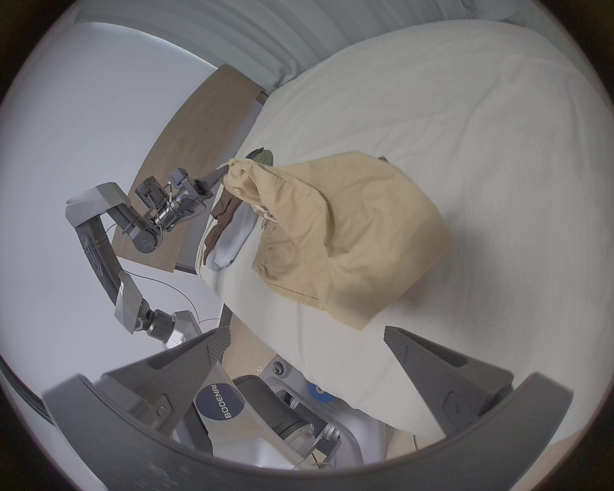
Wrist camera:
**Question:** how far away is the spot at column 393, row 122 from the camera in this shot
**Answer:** Depth: 26.4 cm.

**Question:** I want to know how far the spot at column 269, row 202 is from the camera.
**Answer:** Roughly 29.9 cm from the viewpoint.

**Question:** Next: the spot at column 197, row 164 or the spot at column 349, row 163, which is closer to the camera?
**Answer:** Should be the spot at column 349, row 163.

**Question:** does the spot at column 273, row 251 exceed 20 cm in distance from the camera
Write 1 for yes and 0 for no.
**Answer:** 1

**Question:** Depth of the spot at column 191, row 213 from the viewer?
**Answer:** That's 32.9 cm.

